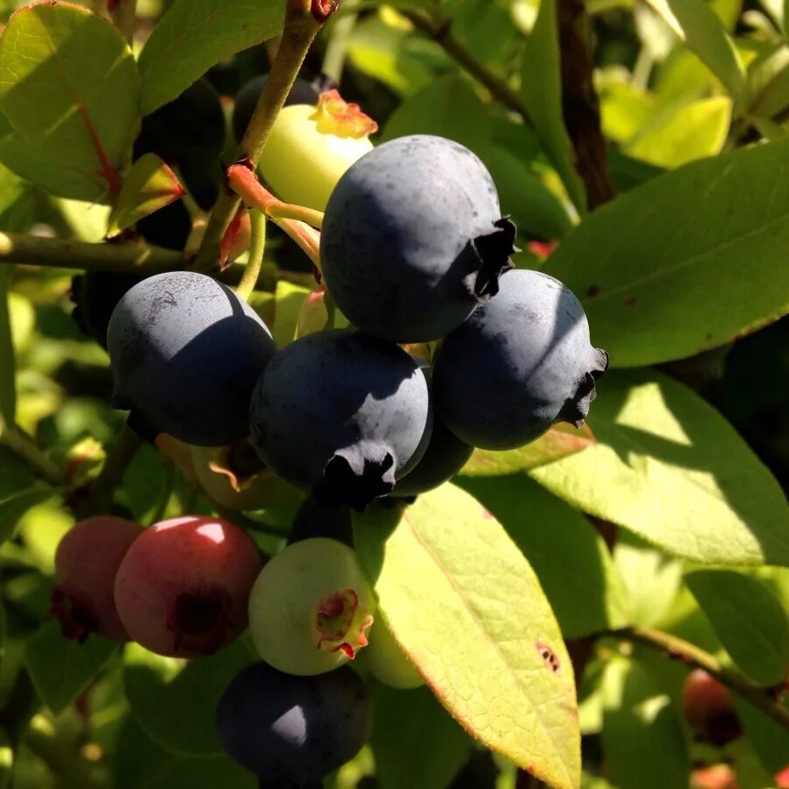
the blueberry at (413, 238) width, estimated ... 0.014 meters
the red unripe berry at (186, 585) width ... 0.012 meters
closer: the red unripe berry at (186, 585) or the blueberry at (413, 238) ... the blueberry
